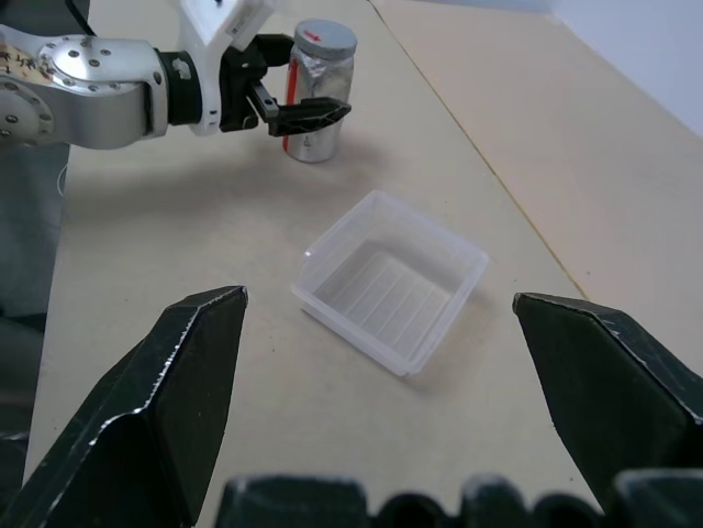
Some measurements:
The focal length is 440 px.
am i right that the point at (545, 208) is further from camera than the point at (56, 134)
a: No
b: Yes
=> b
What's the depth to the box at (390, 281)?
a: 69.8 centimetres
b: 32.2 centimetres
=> b
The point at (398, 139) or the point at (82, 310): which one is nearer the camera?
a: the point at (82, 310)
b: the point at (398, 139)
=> a
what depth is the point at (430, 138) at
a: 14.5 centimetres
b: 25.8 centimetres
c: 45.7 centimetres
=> c
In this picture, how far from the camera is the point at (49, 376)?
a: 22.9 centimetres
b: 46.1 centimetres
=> a
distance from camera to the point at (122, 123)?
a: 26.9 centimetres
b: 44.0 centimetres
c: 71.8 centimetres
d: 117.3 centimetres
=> a
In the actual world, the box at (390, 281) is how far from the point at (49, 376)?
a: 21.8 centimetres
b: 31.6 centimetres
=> a
